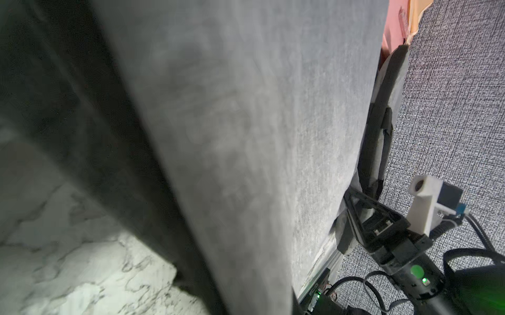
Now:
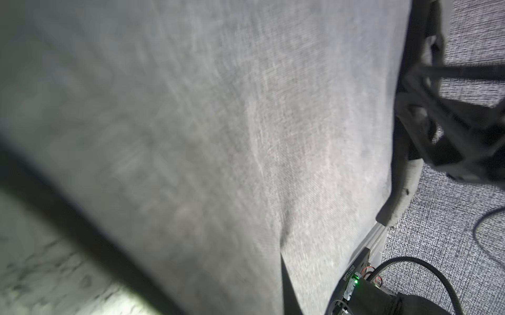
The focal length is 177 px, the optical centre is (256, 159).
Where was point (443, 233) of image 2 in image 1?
hidden
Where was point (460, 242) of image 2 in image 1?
hidden
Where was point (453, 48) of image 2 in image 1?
[396, 126]
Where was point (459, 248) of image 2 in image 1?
hidden
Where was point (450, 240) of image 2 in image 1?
hidden
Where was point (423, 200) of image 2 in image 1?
hidden
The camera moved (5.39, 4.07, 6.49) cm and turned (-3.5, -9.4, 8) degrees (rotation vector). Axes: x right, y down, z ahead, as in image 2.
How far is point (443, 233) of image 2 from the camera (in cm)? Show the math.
Match in image 1: hidden, so can't triangulate
Estimated depth ≈ 45.3 cm
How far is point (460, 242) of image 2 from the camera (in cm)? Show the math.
Match in image 1: hidden, so can't triangulate
Estimated depth ≈ 43.2 cm
